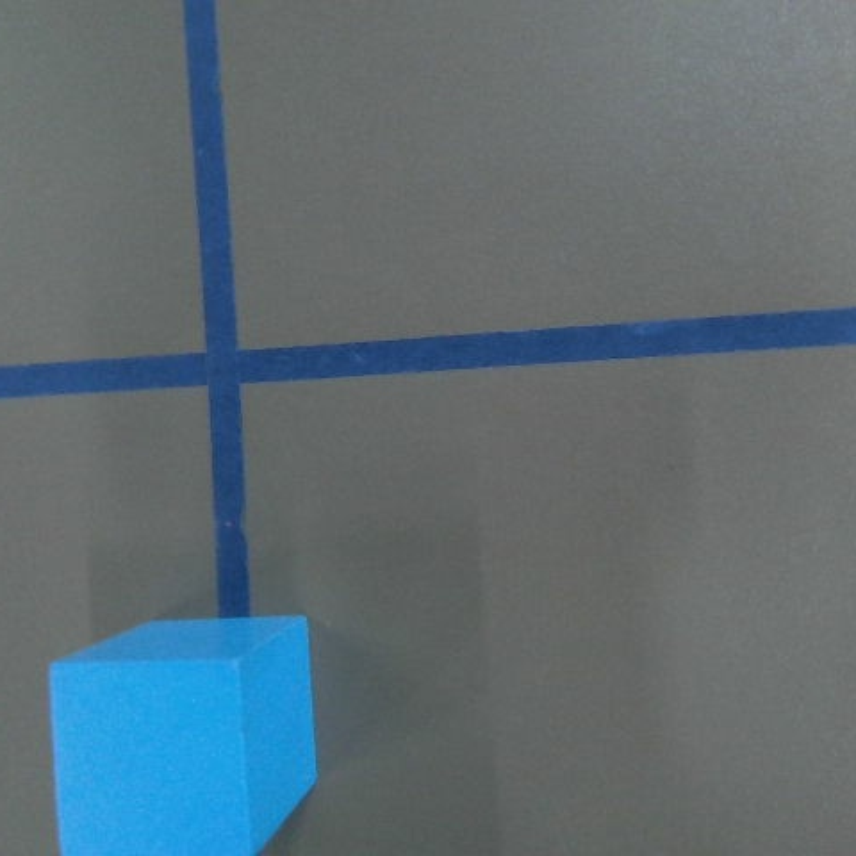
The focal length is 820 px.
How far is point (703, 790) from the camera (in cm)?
23.3
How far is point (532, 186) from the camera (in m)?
0.238
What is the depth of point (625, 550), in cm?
23.5
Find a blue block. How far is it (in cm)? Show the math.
Location: (181, 717)
Edges: (53, 746), (313, 732)
Apparent span = √((313 - 53)² + (746 - 732)²) = 260 px
Real span ≈ 6.8 cm
Depth = focal length · real span / apparent span = 820 · 6.8 / 260 = 21.4 cm
